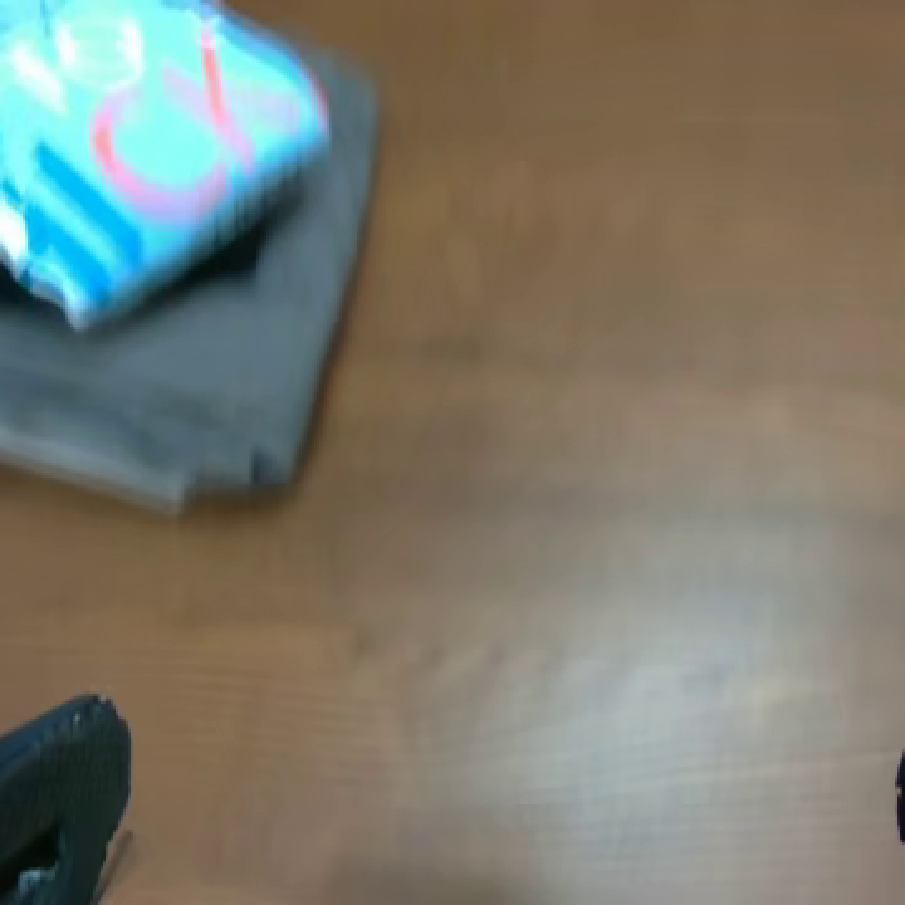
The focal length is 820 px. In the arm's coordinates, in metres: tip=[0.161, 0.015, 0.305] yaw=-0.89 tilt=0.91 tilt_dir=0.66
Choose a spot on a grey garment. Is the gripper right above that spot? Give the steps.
Grey garment: at (157, 378)
Spot straight below the gripper: (499, 822)
Gap right in the picture ≈ -0.166 m
Gap up in the picture ≈ 0.188 m
Picture right, in the arm's axes = (cos(yaw), sin(yaw)) = (cos(-0.89), sin(-0.89)) = (0.629, -0.777)
Picture up, in the arm's axes = (-sin(yaw), cos(yaw)) = (0.777, 0.629)
Move = gap right * picture right + gap up * picture up = -0.166 * (0.629, -0.777) + 0.188 * (0.777, 0.629) = (0.042, 0.247) m
Target = tip + move = (0.161, 0.015) + (0.042, 0.247) = (0.203, 0.262) m
Length of the move = sqrt(0.042^2 + 0.247^2) = 0.251 m
Lined up (within 0.02 m)? 0.251 >= 0.02, so no
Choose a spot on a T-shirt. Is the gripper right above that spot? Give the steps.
T-shirt: at (66, 139)
Spot straight below the gripper: (499, 822)
Gap right in the picture ≈ -0.193 m
Gap up in the picture ≈ 0.264 m
Picture right, in the arm's axes = (cos(yaw), sin(yaw)) = (cos(-0.89), sin(-0.89)) = (0.629, -0.777)
Picture up, in the arm's axes = (-sin(yaw), cos(yaw)) = (0.777, 0.629)
Move = gap right * picture right + gap up * picture up = -0.193 * (0.629, -0.777) + 0.264 * (0.777, 0.629) = (0.084, 0.316) m
Target = tip + move = (0.161, 0.015) + (0.084, 0.316) = (0.245, 0.331) m
Length of the move = sqrt(0.084^2 + 0.316^2) = 0.327 m
Lined up (within 0.02 m)? 0.327 >= 0.02, so no
